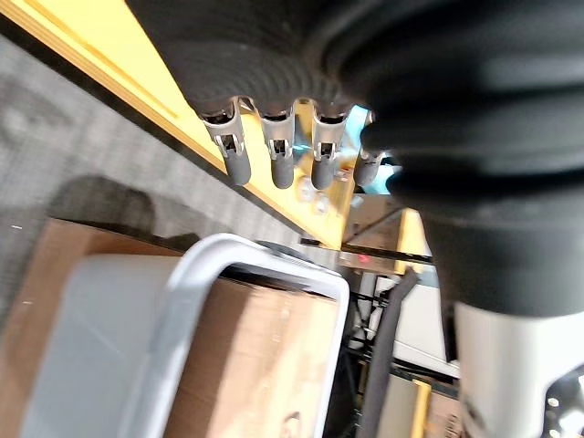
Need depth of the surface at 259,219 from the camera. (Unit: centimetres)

Around 107.6cm.

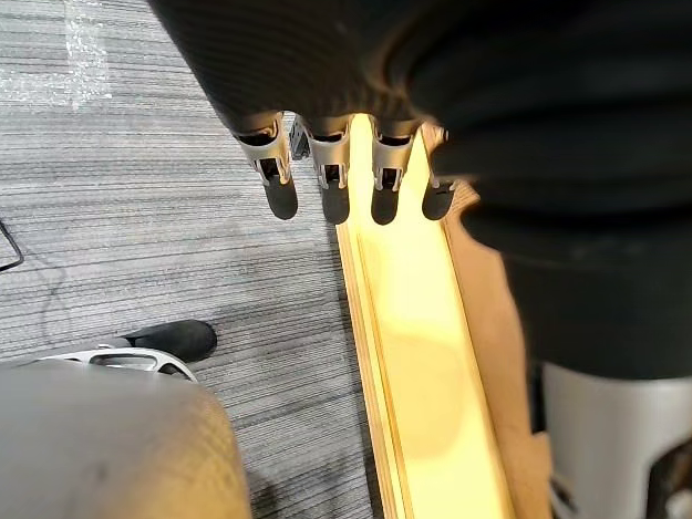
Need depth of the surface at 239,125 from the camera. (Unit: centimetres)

Around 9.3cm.

